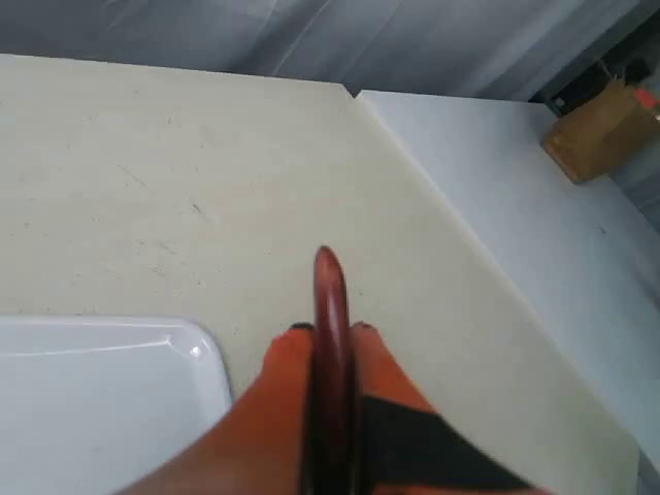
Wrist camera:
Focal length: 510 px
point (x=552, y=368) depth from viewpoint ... 66 centimeters
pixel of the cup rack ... not found
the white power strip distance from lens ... no white power strip visible
